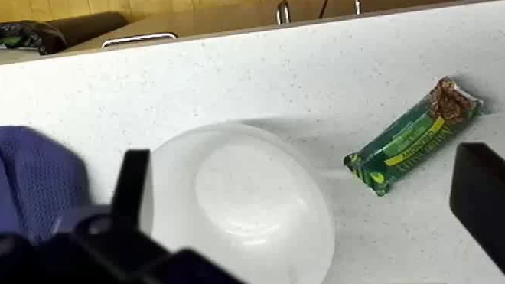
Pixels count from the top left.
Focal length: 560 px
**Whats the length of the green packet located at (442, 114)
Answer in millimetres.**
Roughly 127 millimetres.

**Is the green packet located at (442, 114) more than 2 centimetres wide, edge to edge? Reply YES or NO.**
YES.

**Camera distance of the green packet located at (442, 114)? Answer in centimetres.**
52.8 centimetres, roughly.

